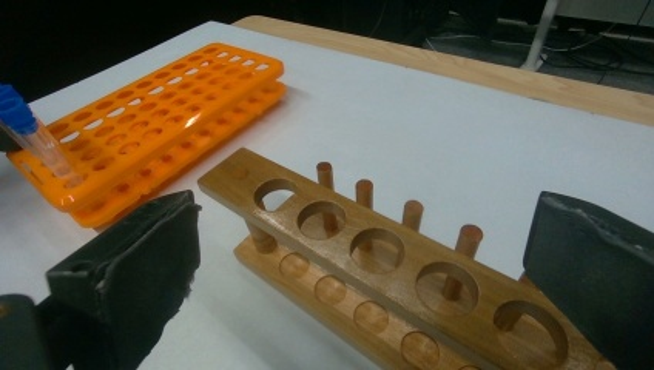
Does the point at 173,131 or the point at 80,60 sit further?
the point at 80,60

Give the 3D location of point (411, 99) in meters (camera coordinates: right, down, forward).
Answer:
(0.093, -0.094, 0.370)

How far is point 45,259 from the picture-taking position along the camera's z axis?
0.869 feet

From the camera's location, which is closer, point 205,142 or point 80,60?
point 205,142

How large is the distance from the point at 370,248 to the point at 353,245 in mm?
23

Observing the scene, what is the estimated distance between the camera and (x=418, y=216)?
172mm

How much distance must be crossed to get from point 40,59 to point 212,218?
3.237ft

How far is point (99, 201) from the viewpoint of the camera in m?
0.27

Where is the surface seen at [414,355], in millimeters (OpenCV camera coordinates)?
(46, 90, 176)

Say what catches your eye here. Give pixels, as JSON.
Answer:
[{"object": "wooden rack", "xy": [370, 262]}]

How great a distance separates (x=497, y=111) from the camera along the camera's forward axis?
13.37 inches

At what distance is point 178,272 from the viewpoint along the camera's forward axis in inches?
2.99

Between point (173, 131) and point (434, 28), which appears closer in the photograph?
point (173, 131)

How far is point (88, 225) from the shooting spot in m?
0.26

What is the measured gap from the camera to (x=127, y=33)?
3.523ft

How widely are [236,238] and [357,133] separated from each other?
157mm

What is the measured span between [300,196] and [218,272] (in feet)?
0.37

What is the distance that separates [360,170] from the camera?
299mm
